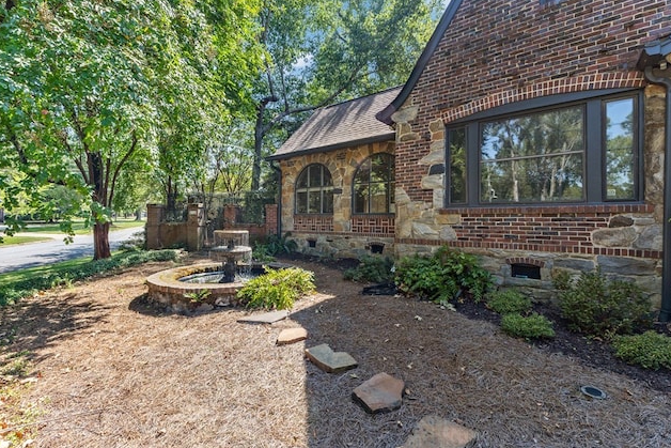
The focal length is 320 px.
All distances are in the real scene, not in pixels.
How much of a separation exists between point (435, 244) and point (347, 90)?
1583 cm

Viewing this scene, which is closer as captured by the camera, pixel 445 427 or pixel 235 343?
pixel 445 427

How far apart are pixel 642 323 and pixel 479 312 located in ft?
5.89

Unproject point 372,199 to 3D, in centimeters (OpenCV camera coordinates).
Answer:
(97, -65, 839)

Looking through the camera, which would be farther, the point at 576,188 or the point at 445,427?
the point at 576,188

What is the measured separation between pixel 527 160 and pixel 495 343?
10.1 ft

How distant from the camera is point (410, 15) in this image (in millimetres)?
16854

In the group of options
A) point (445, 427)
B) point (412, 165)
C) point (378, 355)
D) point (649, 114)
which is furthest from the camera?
point (412, 165)

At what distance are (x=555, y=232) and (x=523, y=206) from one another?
0.58m

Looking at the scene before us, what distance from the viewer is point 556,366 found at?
3.04 m

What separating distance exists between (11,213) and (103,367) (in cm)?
246

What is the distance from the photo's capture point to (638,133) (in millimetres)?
4181

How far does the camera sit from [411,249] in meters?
6.23

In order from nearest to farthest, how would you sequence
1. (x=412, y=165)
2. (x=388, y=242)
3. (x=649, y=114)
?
(x=649, y=114), (x=412, y=165), (x=388, y=242)

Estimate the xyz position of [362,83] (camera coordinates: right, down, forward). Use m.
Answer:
(1.64, -8.40, 19.14)

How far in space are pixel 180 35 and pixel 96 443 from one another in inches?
273

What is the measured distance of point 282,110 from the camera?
19629 millimetres

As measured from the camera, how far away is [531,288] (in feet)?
16.2

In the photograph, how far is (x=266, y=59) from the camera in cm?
1029

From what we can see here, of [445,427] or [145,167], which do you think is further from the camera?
[145,167]

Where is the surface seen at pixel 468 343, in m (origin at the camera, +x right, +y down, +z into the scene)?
(1.46, 1.31, 3.50)

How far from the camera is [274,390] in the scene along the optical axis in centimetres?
272

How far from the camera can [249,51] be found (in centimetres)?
990
